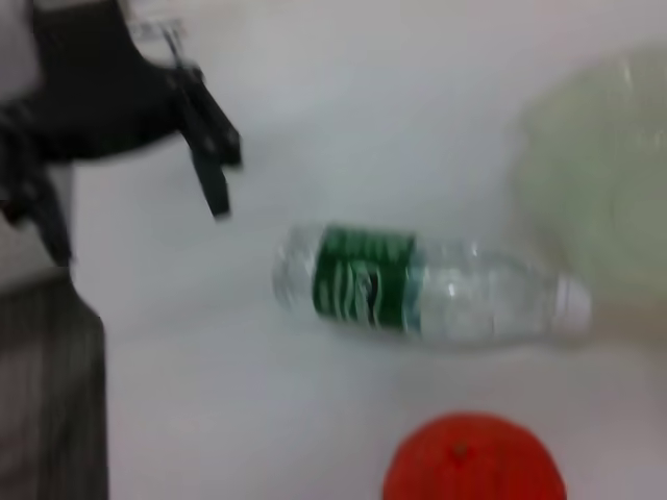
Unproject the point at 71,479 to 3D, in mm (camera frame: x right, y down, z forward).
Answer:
(-446, 379, 1056)

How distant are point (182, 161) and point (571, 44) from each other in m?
0.34

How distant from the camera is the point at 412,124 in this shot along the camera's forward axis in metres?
0.51

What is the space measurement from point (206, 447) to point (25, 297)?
1.11 m

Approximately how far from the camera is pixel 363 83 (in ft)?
1.81

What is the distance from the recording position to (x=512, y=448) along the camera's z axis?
32.0cm

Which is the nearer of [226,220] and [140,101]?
[140,101]

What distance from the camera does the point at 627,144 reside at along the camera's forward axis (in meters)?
0.43

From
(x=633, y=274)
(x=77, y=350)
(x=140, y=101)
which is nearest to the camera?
(x=140, y=101)

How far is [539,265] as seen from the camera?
0.40m

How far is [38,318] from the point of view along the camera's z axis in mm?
1279

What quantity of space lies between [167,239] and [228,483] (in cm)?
19.9

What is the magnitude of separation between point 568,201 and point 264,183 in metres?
0.23

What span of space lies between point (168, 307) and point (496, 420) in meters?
0.23

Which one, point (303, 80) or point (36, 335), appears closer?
point (303, 80)

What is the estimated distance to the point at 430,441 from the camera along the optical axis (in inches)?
13.02

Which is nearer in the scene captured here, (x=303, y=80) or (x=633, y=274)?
(x=633, y=274)

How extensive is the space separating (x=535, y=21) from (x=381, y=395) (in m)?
0.38

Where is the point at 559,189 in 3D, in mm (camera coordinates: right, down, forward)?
(148, -42, 430)

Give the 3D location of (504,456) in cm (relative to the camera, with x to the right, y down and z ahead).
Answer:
(8.2, 10.2, 31.7)

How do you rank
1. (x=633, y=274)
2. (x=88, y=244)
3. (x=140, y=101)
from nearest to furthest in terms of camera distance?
(x=140, y=101), (x=633, y=274), (x=88, y=244)

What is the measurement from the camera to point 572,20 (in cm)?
55.3

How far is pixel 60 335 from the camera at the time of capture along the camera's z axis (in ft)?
4.07
